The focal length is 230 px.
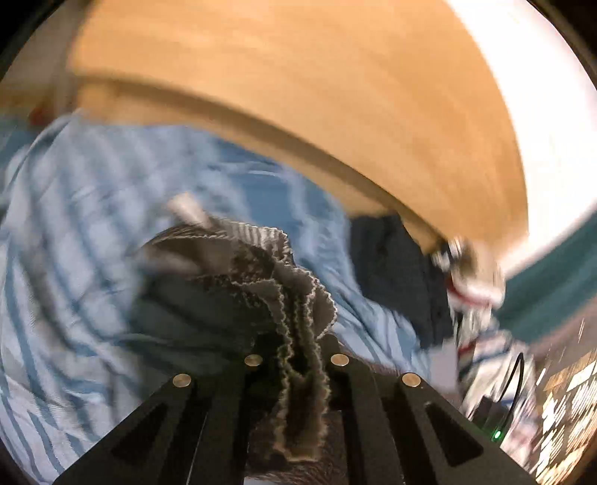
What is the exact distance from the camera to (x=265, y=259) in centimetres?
11.9

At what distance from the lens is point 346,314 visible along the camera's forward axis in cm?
32.4

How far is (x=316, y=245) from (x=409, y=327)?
265 mm

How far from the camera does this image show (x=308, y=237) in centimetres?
32.8

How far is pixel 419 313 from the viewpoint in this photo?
0.415 meters

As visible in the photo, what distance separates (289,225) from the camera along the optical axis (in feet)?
1.021

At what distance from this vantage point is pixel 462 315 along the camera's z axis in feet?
1.725

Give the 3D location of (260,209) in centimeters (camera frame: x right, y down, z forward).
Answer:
(-4.5, -5.6, 28.9)

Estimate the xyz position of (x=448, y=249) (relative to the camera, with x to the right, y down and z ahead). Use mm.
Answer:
(410, -7, 519)

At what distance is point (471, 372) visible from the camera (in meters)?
0.428

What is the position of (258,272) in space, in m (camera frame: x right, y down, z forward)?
(-0.020, 0.011, 0.121)

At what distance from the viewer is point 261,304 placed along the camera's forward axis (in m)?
0.119

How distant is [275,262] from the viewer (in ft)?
0.388
